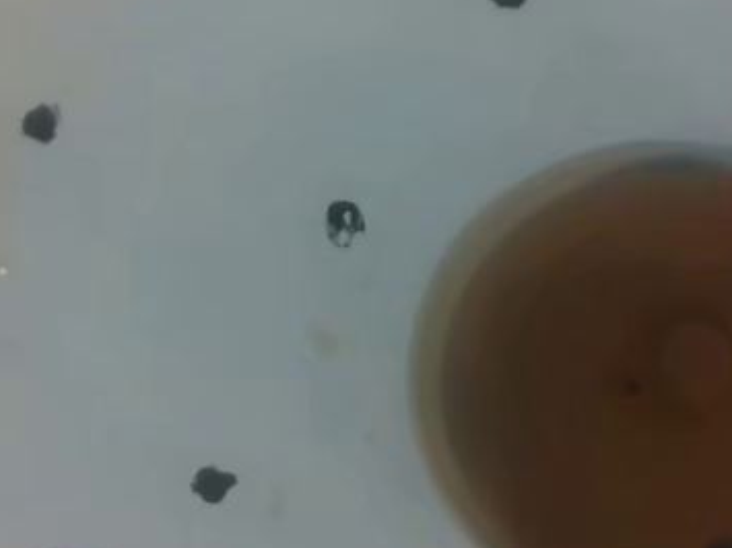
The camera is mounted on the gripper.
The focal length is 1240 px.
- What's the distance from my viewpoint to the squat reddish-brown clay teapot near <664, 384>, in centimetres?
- approx. 22.6 centimetres
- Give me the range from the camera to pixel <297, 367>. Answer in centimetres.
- approx. 30.3 centimetres
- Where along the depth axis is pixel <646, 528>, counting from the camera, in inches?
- approx. 9.1 inches
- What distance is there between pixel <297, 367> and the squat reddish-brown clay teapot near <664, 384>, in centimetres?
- approx. 10.5 centimetres
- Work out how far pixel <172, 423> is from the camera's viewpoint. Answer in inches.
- approx. 11.9 inches
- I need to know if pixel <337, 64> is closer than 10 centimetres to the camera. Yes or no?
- no
